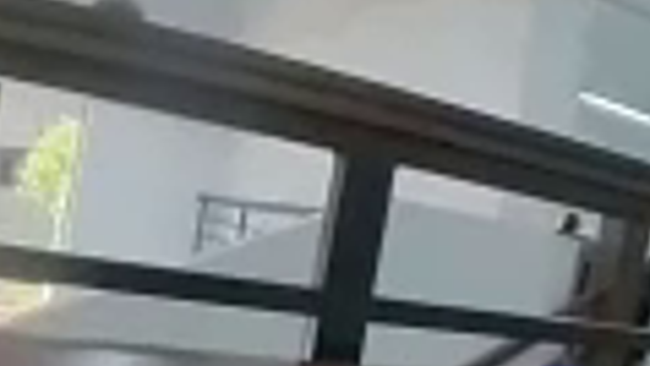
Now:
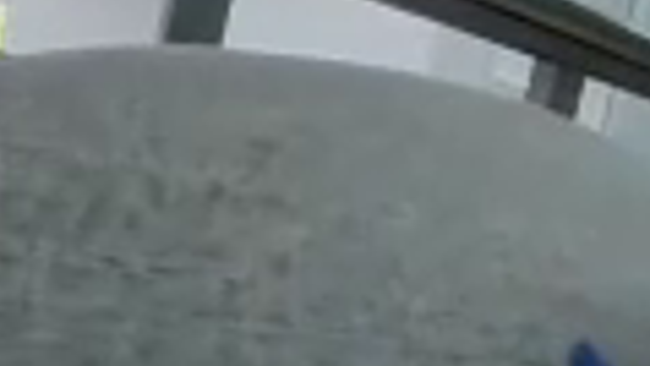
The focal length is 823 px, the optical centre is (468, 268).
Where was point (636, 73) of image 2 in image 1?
out of view
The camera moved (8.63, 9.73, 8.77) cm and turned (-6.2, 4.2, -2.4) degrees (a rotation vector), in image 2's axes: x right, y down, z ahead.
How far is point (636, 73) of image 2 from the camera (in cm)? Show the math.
Match in image 1: out of view, so can't triangulate
Depth: about 109.7 cm
